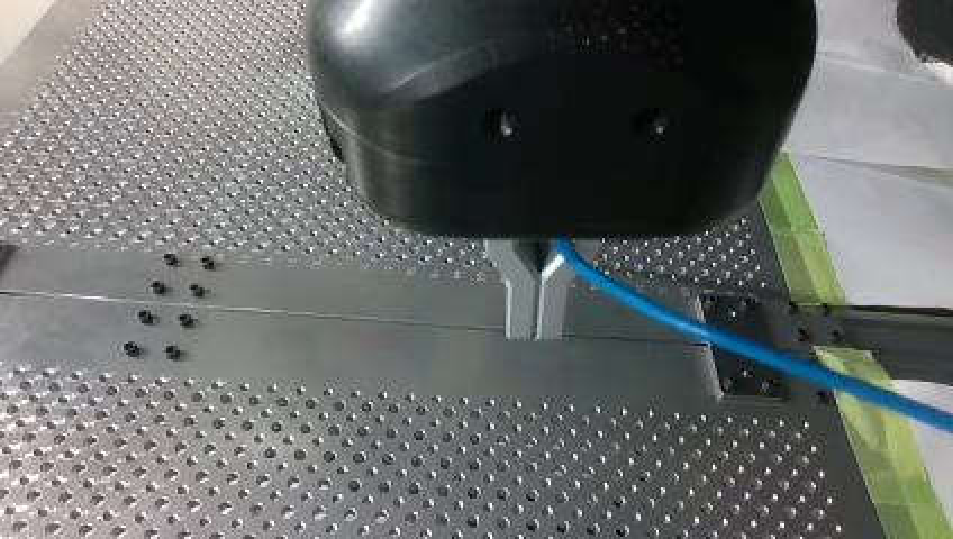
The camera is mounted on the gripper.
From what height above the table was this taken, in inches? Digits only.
17.4

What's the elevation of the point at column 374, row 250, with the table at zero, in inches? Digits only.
0.0

